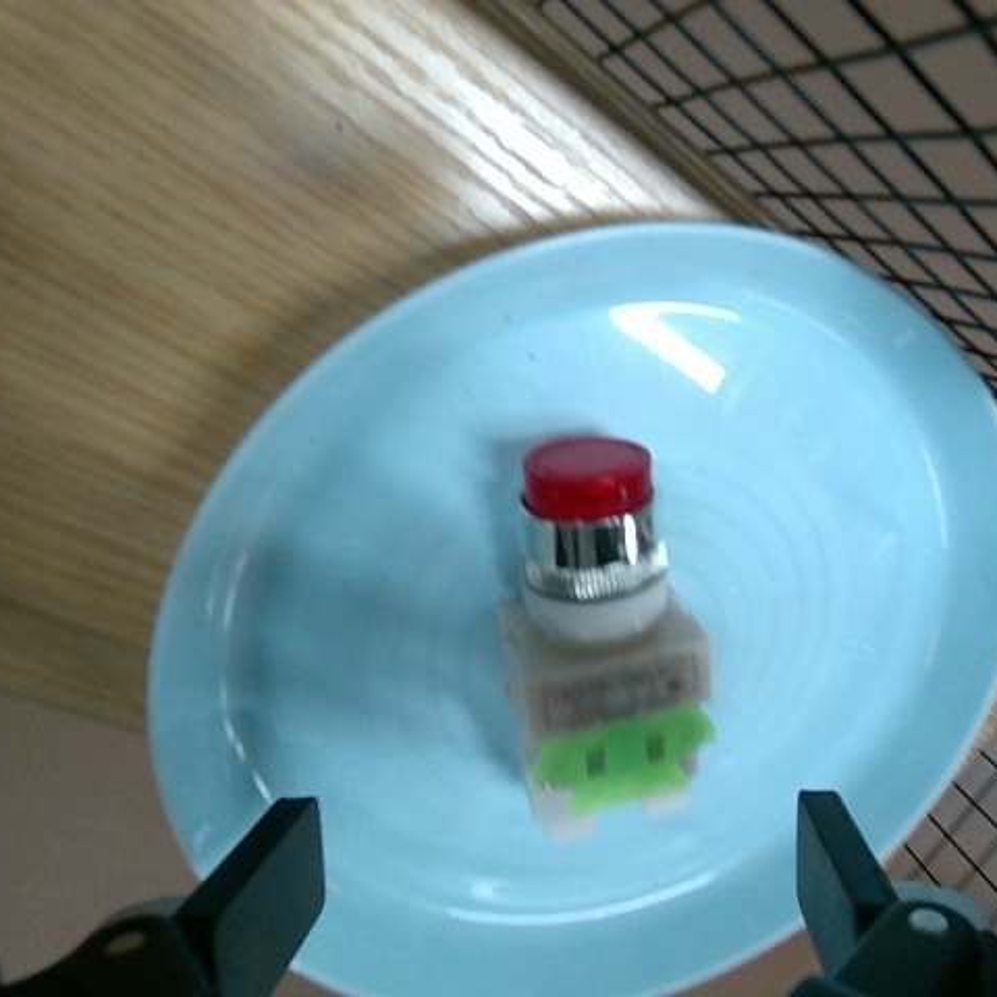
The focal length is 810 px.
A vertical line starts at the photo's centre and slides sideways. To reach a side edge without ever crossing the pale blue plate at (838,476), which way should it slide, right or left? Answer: left
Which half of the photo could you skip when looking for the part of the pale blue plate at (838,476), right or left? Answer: left
